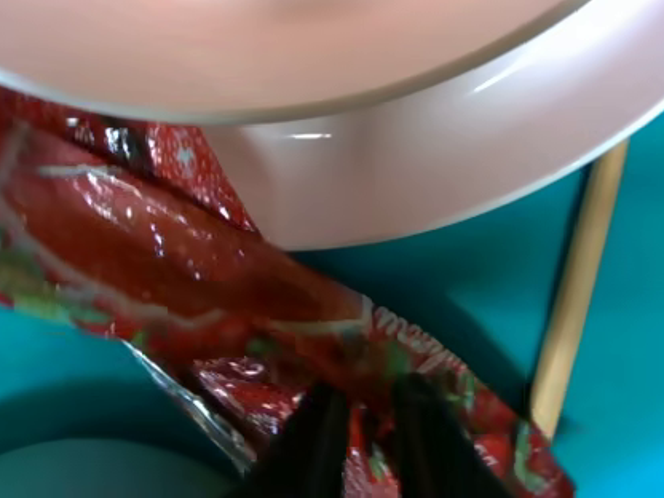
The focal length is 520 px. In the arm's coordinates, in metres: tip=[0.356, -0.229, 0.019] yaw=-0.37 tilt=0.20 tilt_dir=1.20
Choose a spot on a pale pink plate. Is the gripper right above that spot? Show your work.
Pale pink plate: pixel (388, 147)
Spot straight below the gripper: (367, 393)
Error right in the picture ≈ 0.003 m
Error up in the picture ≈ 0.044 m
Picture right, in the arm's axes = (cos(yaw), sin(yaw)) = (cos(-0.37), sin(-0.37)) = (0.932, -0.362)
Picture up, in the arm's axes = (-sin(yaw), cos(yaw)) = (0.362, 0.932)
Move = error right · picture right + error up · picture up = 0.003 · (0.932, -0.362) + 0.044 · (0.362, 0.932) = (0.019, 0.040) m
New position = tip + move = (0.356, -0.229) + (0.019, 0.040) = (0.375, -0.189) m
Distance to move = √(0.019² + 0.040²) = 0.044 m
Lined up (within 0.02 m)? 0.044 ≥ 0.02, so no
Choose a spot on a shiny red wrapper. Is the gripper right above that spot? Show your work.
Shiny red wrapper: pixel (165, 251)
Spot straight below the gripper: (367, 393)
Error right in the picture ≈ -0.037 m
Error up in the picture ≈ 0.025 m
Picture right, in the arm's axes = (cos(yaw), sin(yaw)) = (cos(-0.37), sin(-0.37)) = (0.932, -0.362)
Picture up, in the arm's axes = (-sin(yaw), cos(yaw)) = (0.362, 0.932)
Move = error right · picture right + error up · picture up = -0.037 · (0.932, -0.362) + 0.025 · (0.362, 0.932) = (-0.025, 0.037) m
New position = tip + move = (0.356, -0.229) + (-0.025, 0.037) = (0.331, -0.192) m
Distance to move = √((-0.025)² + 0.037²) = 0.045 m
Lined up (within 0.02 m)? 0.045 ≥ 0.02, so no
